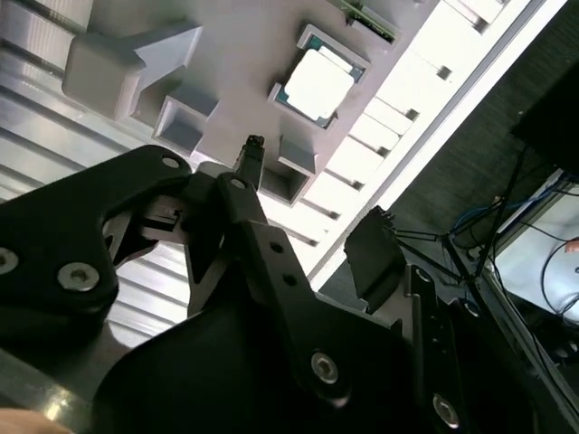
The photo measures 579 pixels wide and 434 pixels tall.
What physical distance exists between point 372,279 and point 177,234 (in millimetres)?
69

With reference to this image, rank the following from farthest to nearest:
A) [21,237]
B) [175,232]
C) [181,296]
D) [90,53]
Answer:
[181,296], [90,53], [175,232], [21,237]

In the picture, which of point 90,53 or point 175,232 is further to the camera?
point 90,53

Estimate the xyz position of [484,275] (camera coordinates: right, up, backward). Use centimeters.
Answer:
(57.5, -17.6, -104.3)

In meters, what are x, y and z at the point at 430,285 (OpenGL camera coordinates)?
(0.044, -0.022, -0.112)

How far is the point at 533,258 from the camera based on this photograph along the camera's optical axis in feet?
4.095

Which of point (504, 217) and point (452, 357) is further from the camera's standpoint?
point (504, 217)

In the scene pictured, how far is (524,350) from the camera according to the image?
1016mm

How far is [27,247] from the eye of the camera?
6.3cm

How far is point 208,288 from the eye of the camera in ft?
0.324

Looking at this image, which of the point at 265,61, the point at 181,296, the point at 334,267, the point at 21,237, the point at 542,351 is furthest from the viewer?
the point at 542,351

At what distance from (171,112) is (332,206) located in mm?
172

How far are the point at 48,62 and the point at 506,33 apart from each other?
363 mm

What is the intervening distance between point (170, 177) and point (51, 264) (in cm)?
4.2

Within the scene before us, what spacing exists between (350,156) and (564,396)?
1.012 metres

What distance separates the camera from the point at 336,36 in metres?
0.268

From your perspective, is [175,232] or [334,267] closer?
[175,232]

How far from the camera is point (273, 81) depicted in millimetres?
287

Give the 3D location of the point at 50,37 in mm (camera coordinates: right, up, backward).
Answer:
(-187, 140, -279)

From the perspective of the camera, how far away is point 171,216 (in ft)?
0.335

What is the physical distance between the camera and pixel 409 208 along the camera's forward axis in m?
1.334

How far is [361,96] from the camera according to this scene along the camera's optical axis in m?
0.291

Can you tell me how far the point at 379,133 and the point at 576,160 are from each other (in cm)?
90.3
